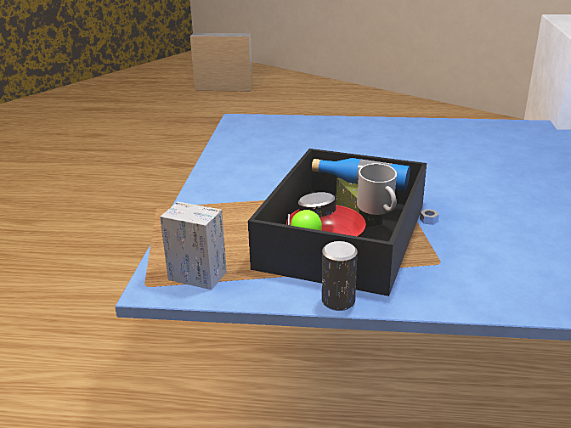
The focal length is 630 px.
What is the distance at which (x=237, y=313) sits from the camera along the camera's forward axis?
1.227 m

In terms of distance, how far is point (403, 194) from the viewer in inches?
62.18

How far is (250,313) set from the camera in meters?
1.223

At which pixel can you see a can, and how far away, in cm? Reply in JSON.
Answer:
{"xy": [339, 275], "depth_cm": 117.7}

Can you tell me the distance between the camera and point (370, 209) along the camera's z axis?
1399mm

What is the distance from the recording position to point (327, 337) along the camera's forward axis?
6.799 ft

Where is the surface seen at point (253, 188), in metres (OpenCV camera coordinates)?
(-0.085, -0.067, 1.694)

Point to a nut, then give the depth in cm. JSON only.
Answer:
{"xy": [429, 216], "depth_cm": 149.9}

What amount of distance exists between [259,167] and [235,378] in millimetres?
642

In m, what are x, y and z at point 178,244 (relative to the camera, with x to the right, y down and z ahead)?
(-0.213, 0.060, 1.265)

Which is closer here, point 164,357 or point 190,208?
point 190,208

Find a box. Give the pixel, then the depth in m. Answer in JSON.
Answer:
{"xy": [194, 244], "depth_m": 1.251}

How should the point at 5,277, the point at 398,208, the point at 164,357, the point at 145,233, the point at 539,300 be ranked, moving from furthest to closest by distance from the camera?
the point at 145,233 → the point at 5,277 → the point at 164,357 → the point at 398,208 → the point at 539,300

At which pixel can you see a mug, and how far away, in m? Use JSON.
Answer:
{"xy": [376, 192], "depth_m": 1.370}

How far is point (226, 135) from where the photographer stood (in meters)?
2.038

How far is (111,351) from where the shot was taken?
2.036 metres

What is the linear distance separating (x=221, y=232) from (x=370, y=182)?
0.338 meters

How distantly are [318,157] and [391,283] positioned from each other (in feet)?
1.550

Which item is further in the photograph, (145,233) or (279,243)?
(145,233)

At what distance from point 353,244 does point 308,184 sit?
426 millimetres

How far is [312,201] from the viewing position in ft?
4.699
